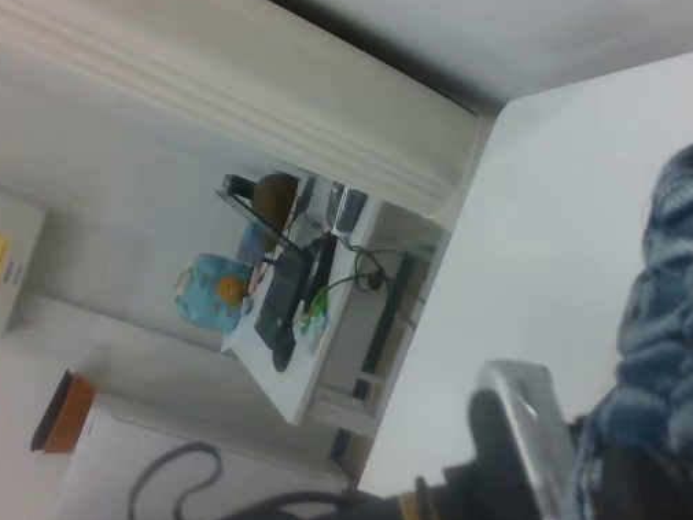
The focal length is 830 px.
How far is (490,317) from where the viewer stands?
70.3 centimetres

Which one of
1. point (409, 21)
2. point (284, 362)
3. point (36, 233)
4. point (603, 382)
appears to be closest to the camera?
point (603, 382)

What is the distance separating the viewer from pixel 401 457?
77.1 cm

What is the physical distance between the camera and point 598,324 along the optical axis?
55.4cm

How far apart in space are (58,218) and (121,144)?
30.0 cm

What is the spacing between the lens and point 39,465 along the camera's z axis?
2.713 metres

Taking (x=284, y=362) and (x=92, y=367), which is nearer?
(x=284, y=362)

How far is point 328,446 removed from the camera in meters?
2.866

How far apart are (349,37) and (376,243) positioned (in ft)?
2.088

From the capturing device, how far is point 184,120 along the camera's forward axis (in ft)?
2.836

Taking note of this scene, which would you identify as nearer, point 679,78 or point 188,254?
point 679,78

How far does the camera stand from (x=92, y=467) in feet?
8.469

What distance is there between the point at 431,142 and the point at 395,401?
0.289 m

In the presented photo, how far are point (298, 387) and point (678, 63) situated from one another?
1101 millimetres

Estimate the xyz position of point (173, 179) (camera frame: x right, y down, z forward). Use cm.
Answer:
(-53.3, -25.0, 260.1)

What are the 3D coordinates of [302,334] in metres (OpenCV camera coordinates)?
(-0.087, 0.147, 1.644)

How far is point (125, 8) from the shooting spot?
0.776 m

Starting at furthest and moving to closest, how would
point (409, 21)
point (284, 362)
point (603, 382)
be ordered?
point (284, 362), point (409, 21), point (603, 382)

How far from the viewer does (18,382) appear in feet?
8.698

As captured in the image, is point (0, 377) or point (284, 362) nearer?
point (284, 362)

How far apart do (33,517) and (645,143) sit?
2.656m

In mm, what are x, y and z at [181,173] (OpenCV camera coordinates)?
(-507, -267, 2601)

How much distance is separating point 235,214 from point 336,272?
1.136 m
